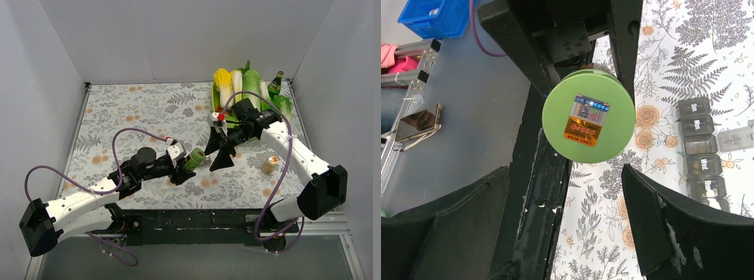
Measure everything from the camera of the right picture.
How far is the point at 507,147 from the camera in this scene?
47.0 centimetres

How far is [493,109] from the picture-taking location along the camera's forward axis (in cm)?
52.2

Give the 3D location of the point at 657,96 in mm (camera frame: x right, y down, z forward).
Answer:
(148, -75, 377)

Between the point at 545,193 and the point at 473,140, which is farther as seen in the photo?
the point at 473,140

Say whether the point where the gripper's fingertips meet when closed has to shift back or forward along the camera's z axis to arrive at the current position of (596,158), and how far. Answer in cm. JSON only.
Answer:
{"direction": "back", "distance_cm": 2.1}

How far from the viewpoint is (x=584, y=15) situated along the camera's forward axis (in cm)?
16.3

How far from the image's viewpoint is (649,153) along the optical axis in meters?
0.35

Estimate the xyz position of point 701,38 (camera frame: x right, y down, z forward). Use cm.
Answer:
(22.4, -17.4, 37.8)

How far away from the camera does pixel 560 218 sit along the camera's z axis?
38.1 cm

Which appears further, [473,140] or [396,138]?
[396,138]

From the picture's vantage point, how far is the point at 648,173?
345mm

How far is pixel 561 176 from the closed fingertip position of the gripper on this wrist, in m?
0.26

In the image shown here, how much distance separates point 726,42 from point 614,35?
315 millimetres

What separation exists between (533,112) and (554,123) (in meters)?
0.35

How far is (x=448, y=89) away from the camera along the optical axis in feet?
2.03

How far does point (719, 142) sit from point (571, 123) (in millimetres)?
289

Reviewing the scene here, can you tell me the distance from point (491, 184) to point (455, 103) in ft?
1.79

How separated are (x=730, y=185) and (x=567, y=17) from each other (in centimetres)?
29.5

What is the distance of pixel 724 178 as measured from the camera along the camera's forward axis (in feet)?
0.94

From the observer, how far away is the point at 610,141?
12.3cm

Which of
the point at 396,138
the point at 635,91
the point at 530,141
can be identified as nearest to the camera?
the point at 635,91

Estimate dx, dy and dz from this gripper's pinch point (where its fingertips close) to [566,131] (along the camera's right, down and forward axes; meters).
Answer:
(0.000, -0.025, -0.024)

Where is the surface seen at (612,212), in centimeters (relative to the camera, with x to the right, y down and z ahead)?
(6.8, 10.6, 34.9)

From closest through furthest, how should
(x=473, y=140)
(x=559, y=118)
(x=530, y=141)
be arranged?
1. (x=559, y=118)
2. (x=530, y=141)
3. (x=473, y=140)

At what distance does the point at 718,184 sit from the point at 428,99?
2.314 feet

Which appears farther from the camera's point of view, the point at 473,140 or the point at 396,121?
the point at 396,121

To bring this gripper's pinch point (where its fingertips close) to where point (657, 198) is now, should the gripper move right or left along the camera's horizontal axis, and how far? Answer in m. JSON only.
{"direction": "right", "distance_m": 0.038}
